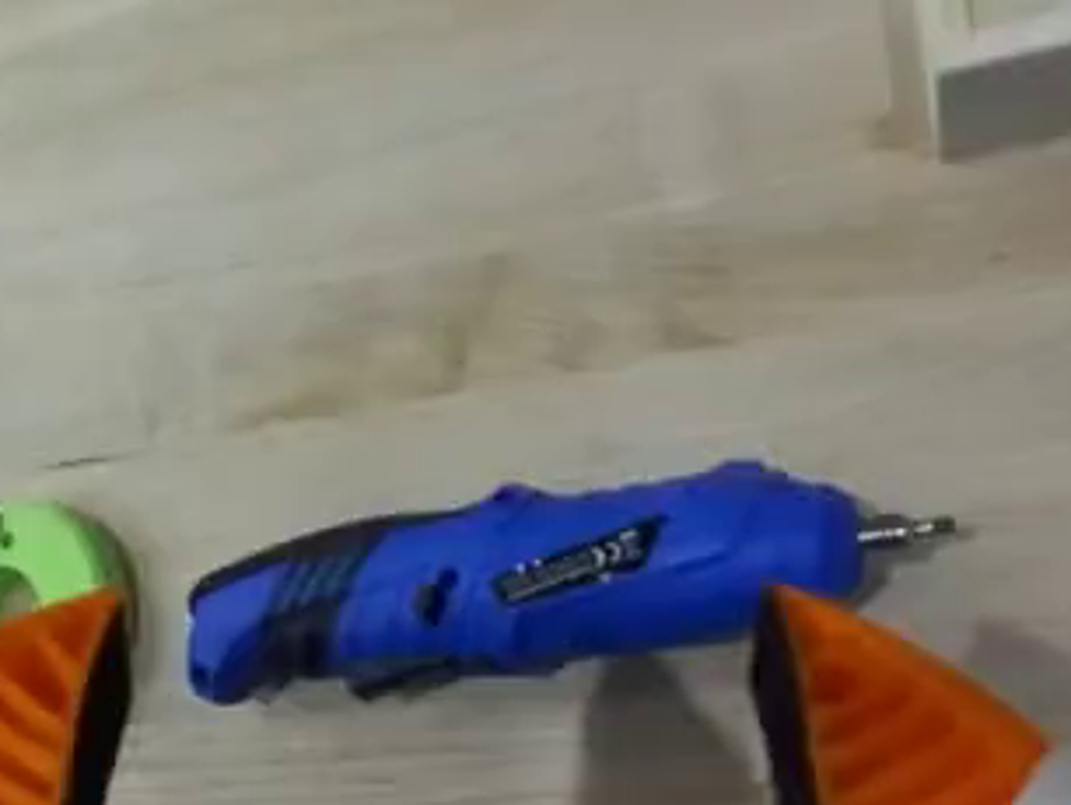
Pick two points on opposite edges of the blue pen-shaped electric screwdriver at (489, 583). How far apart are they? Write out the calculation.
Actual span: about 22.2 cm
Edges: (193, 625), (949, 520)
Span in the image = sqrt((949 - 193)^2 + (625 - 520)^2) = 763 px
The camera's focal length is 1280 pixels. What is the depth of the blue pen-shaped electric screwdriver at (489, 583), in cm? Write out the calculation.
Distance from the camera = focal length * actual span / span in the image = 1280 * 22.2 / 763 = 37.2 cm
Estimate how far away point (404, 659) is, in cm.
37.5
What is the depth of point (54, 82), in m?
0.512
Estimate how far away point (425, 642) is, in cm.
36.8
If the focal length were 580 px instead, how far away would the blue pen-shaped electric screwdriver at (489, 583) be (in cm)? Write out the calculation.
Distance from the camera = focal length * actual span / span in the image = 580 * 22.2 / 763 = 16.9 cm
